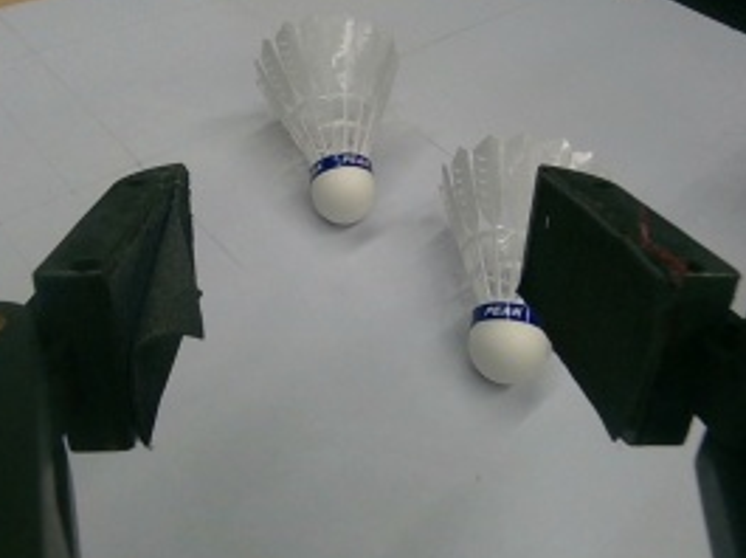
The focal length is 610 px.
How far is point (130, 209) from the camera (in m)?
0.09
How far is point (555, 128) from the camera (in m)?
0.32
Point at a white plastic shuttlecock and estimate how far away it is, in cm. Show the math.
Pixel: (488, 176)
Endpoints: (475, 364), (521, 140)
Apparent span = √((521 - 475)² + (364 - 140)²) = 229 px
Real span ≈ 7.7 cm
Distance = focal length · real span / apparent span = 610 · 7.7 / 229 = 20.5 cm
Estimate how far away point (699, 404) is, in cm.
7.7
